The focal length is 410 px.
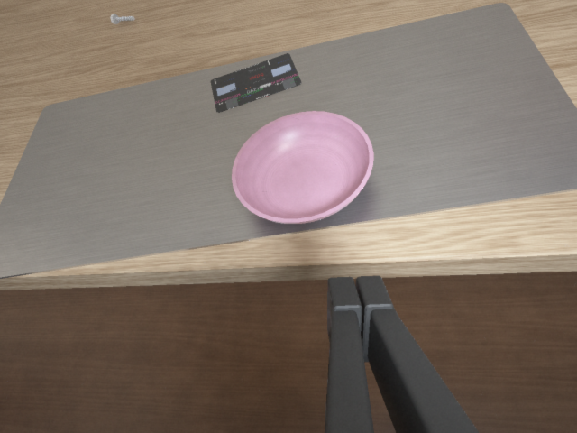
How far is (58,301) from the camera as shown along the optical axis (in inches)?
56.43

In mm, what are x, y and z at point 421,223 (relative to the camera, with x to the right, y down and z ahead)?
(91, 5, 281)

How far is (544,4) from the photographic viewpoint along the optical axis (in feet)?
1.237

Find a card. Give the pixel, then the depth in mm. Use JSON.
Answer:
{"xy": [254, 82], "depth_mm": 404}

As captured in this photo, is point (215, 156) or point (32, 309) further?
point (32, 309)

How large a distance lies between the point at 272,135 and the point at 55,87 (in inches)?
12.71

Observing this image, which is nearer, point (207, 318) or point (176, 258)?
point (176, 258)

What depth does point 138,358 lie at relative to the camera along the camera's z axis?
49.10 inches

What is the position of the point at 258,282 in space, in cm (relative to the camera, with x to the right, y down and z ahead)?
(-9.6, 21.1, 129.9)

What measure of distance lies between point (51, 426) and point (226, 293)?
0.623 m

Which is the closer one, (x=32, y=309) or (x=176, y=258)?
(x=176, y=258)

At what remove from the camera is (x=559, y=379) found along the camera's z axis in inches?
38.45

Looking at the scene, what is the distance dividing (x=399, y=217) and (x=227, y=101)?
0.209 metres

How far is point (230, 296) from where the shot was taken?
4.248 feet

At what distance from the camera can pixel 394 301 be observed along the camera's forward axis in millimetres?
1169

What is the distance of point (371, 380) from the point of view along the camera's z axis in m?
1.067

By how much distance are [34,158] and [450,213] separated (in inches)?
15.66

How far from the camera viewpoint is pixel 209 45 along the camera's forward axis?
1.525ft

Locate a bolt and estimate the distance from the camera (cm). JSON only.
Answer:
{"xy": [116, 19], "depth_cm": 53.7}

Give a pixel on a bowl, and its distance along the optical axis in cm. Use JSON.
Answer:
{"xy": [302, 167], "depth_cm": 32.4}
